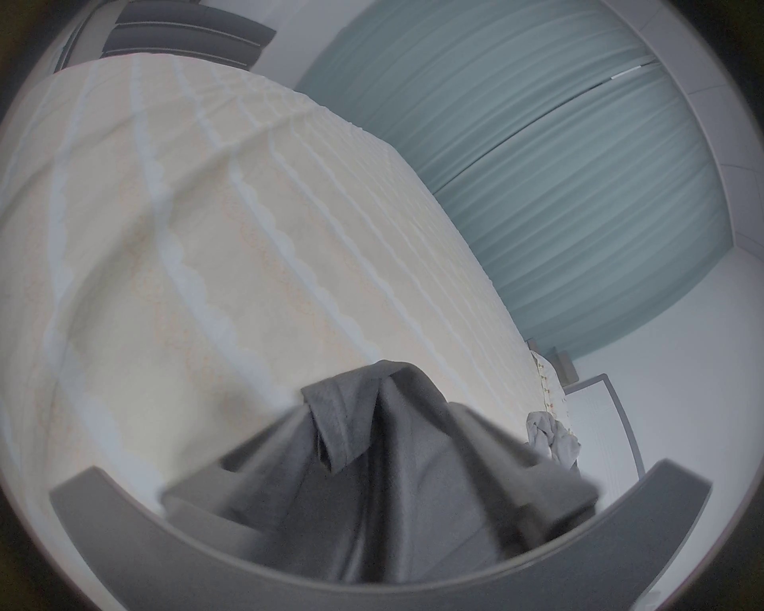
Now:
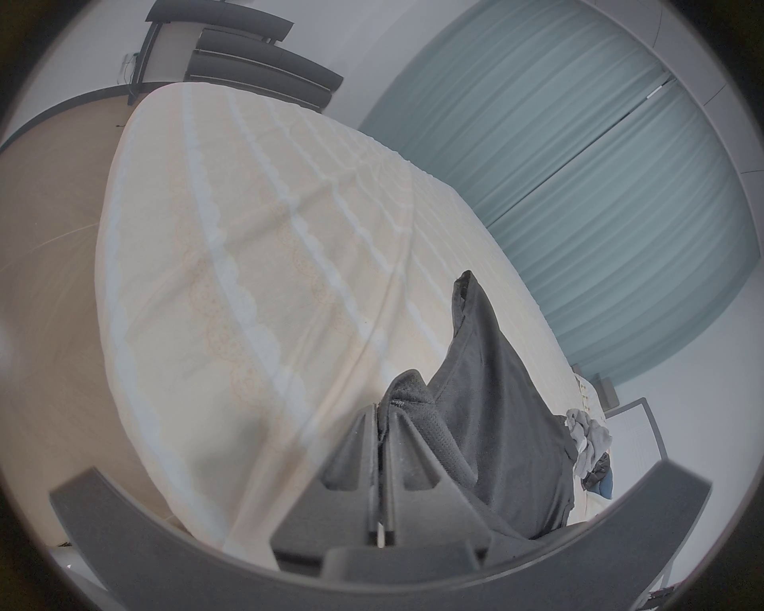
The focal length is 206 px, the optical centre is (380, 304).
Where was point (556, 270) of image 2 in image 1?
[511, 241]
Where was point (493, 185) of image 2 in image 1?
[441, 146]
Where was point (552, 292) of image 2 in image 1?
[506, 264]
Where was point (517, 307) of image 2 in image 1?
[463, 293]
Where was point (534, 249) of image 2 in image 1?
[487, 217]
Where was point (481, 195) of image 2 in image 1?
[428, 157]
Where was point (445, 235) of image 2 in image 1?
[329, 191]
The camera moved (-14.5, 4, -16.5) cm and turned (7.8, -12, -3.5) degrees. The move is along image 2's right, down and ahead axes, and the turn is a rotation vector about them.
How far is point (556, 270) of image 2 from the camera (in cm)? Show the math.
In image 1: (511, 241)
Lens distortion: too large to triangulate
Estimated depth ≈ 116.0 cm
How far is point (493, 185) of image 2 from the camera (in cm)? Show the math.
In image 1: (441, 146)
Lens distortion: too large to triangulate
Estimated depth ≈ 124.9 cm
